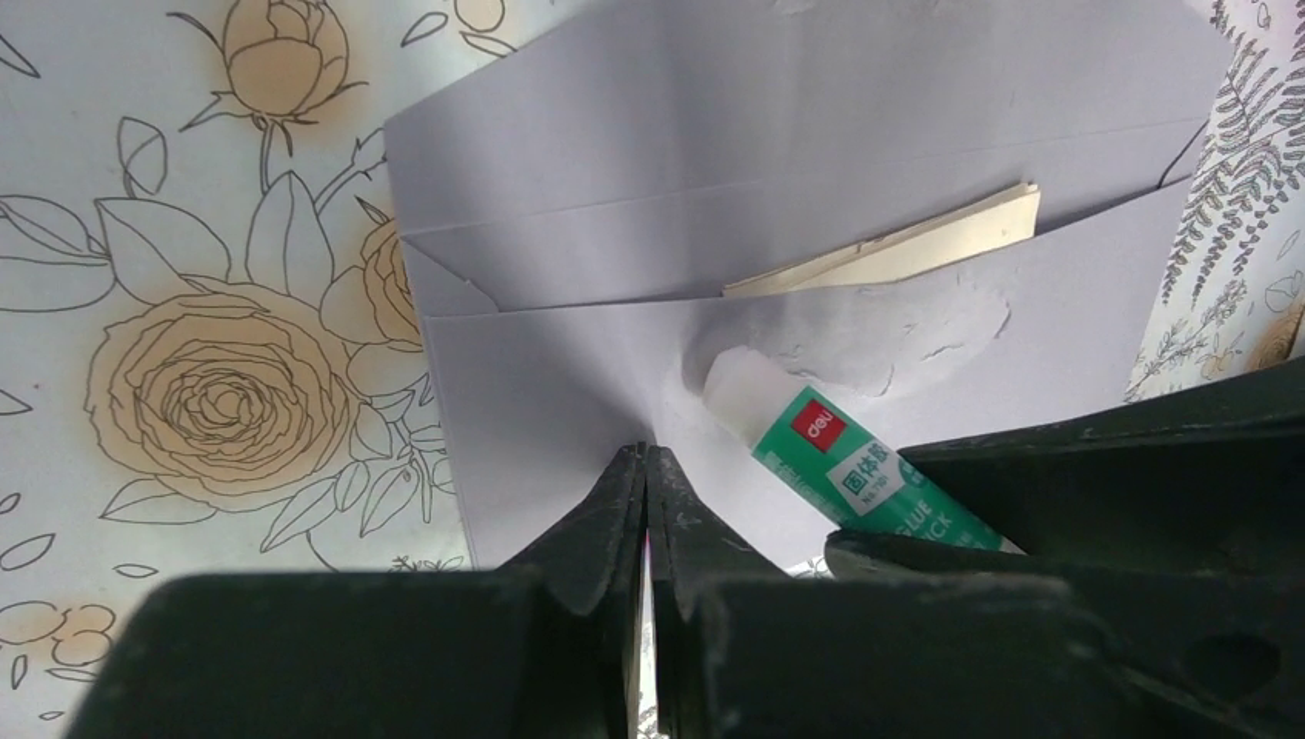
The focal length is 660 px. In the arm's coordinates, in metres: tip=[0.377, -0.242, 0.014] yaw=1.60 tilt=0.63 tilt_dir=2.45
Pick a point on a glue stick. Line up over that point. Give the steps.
Glue stick: at (841, 468)
Where the gripper would land: (640, 453)
Gap right in the image ≈ 0.026 m
Gap up in the image ≈ 0.008 m (measured in the arm's xy plane; from this camera angle, the point appears below the landing spot)
Image right, in the arm's axes = (cos(yaw), sin(yaw)) = (cos(1.60), sin(1.60)) = (-0.029, 1.000)
Image up, in the arm's axes = (-sin(yaw), cos(yaw)) = (-1.000, -0.029)
Move = gap right × image right + gap up × image up = 0.026 × (-0.029, 1.000) + 0.008 × (-1.000, -0.029) = (-0.009, 0.026) m
New position = tip + move = (0.377, -0.242) + (-0.009, 0.026) = (0.368, -0.216) m
Length of the move = √((-0.009)² + 0.026²) = 0.028 m
Lined up before moving (within 0.02 m)? 0.028 ≥ 0.02, so no
